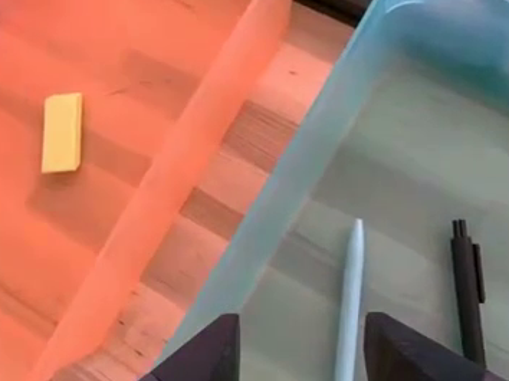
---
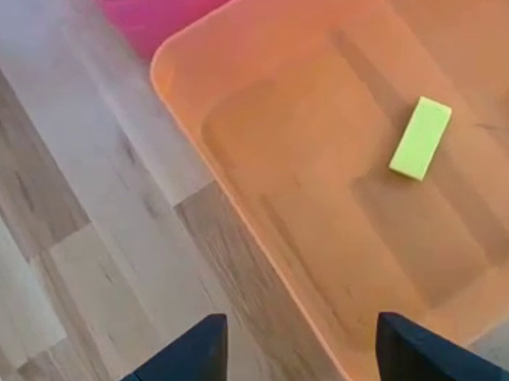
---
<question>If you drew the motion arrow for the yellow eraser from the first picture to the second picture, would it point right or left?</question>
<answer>right</answer>
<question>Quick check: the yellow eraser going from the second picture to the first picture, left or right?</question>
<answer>left</answer>
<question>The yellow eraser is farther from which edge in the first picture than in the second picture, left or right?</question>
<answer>right</answer>
